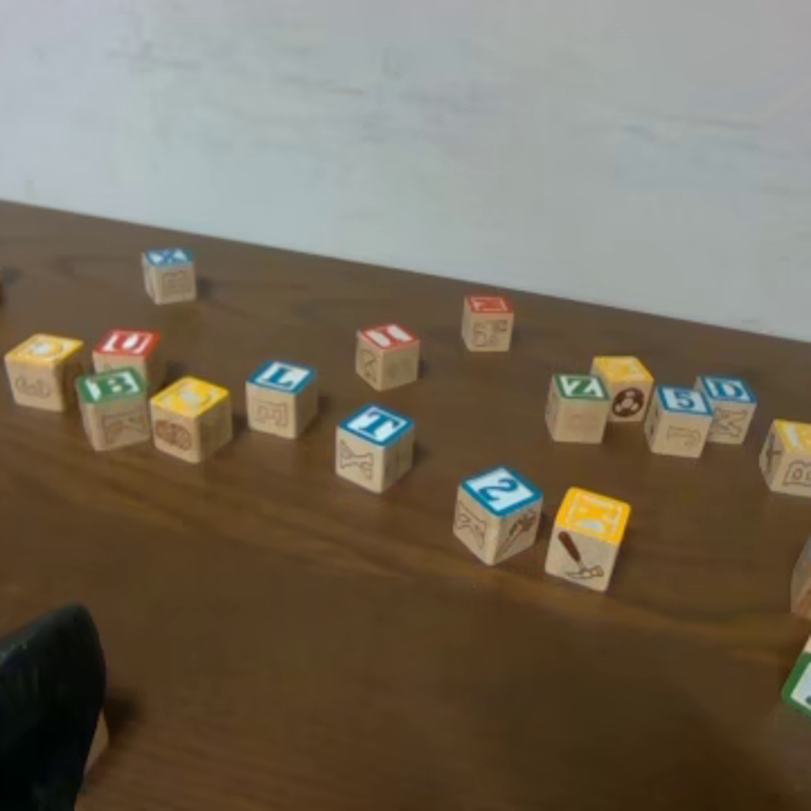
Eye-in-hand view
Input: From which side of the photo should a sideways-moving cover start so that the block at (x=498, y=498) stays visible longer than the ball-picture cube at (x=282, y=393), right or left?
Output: Left
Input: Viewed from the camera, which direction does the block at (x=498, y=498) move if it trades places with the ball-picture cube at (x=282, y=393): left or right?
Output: Left
